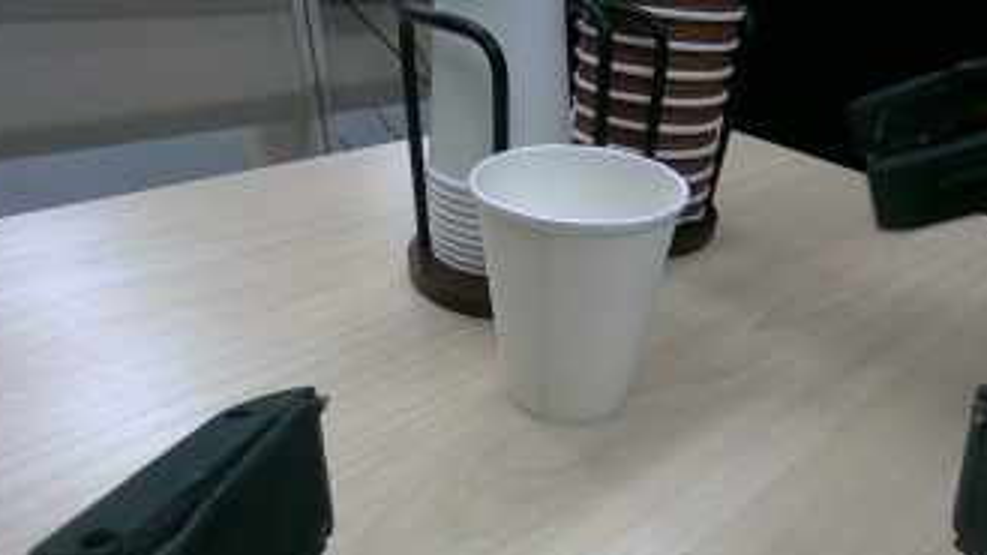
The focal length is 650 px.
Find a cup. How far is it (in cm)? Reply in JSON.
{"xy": [580, 277], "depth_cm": 21.6}
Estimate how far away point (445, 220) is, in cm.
31.7
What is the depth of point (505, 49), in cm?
26.9
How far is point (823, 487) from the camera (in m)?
0.242
